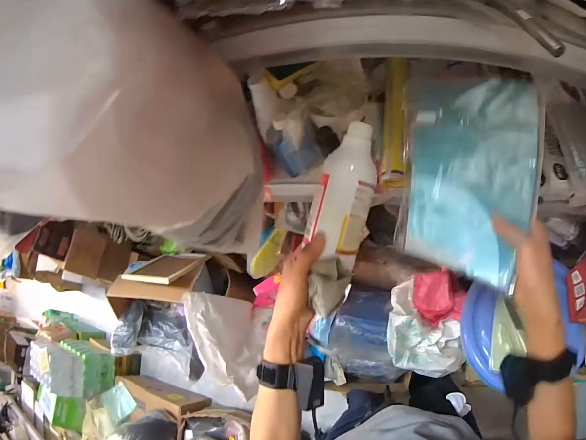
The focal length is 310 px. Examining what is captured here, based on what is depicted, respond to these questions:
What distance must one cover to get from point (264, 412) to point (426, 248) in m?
0.303

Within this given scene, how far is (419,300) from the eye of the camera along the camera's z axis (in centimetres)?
70.8

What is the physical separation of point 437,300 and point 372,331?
0.280m

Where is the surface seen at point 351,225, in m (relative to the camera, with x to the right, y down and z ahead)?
(0.068, 0.006, 0.353)

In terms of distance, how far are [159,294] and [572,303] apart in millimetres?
1157

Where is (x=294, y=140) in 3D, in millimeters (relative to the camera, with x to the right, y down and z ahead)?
(0, -132, 492)

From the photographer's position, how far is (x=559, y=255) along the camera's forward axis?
563 mm

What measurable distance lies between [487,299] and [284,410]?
0.504 meters

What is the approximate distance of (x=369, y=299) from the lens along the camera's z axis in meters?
0.978

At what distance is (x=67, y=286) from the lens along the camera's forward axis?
1891mm

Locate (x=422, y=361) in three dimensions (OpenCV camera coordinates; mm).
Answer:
(355, 386, 717)

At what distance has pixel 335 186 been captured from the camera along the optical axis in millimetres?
351

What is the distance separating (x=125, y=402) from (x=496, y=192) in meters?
1.856

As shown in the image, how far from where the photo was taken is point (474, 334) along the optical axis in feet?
1.800

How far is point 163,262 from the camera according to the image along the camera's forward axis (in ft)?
3.695

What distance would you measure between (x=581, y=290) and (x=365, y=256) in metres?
0.610

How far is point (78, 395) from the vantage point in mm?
1168

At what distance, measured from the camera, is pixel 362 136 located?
0.355m
